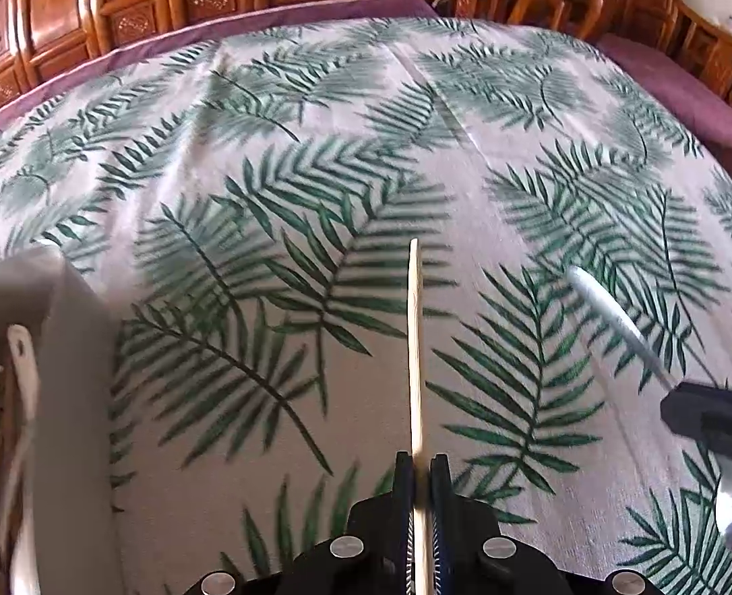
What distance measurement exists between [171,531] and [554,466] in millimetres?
154

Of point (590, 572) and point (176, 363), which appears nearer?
point (590, 572)

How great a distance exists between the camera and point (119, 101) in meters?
0.338

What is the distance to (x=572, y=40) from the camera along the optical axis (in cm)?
45.8

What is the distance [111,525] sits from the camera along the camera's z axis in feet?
0.415

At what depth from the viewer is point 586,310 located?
18.6 centimetres

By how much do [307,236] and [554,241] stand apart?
0.437 feet

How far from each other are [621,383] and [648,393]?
1.6 centimetres

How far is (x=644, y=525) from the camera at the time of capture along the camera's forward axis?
0.124 meters

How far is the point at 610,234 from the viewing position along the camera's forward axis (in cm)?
22.0

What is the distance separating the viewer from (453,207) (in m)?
0.225

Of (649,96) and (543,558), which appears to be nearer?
(543,558)

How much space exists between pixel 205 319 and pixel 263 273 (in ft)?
0.116

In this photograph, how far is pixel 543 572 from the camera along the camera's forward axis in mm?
60

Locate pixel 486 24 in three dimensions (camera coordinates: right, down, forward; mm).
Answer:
(136, -359, 434)

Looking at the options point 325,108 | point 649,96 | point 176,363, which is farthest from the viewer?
point 649,96

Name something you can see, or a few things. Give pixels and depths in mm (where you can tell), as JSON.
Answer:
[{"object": "handle", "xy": [614, 320], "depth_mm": 183}, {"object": "chopstick", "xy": [415, 377]}, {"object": "pale grey container", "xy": [79, 391], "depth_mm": 135}]

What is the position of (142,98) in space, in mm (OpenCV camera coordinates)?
(-223, -203, 333)
